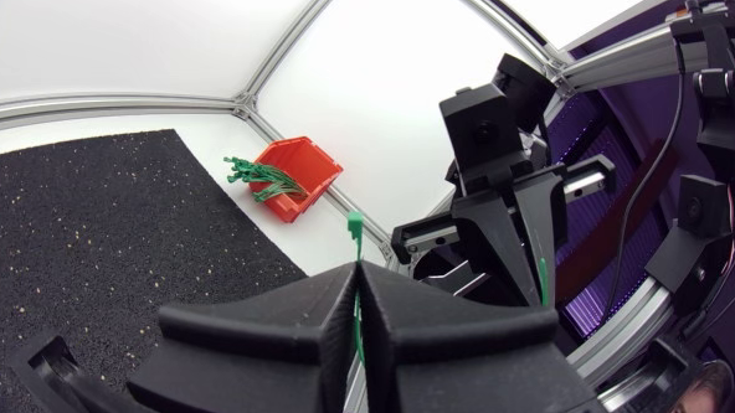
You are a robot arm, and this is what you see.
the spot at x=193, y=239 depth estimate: 37.1 centimeters.
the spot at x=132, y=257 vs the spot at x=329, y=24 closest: The spot at x=132, y=257.
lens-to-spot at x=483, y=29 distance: 65.8 centimeters.
